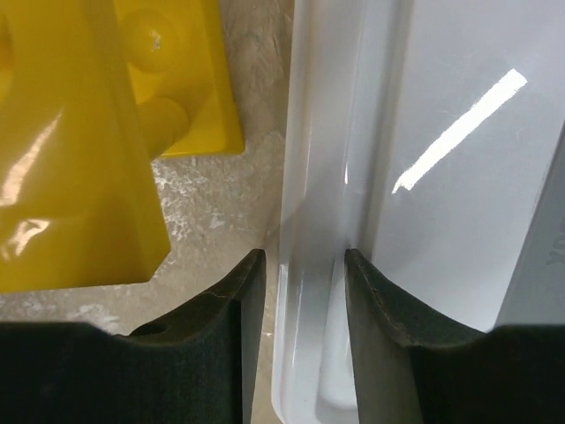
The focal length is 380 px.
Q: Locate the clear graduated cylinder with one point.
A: I can't find the clear graduated cylinder in this picture.
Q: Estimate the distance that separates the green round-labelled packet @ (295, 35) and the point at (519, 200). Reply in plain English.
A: No green round-labelled packet in view, so I can't say.
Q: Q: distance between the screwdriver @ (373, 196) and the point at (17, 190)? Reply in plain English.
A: I don't see a screwdriver.
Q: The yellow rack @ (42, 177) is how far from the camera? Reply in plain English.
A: Roughly 5.0 cm from the viewpoint.
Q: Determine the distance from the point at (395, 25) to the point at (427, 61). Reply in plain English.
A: roughly 1.5 cm
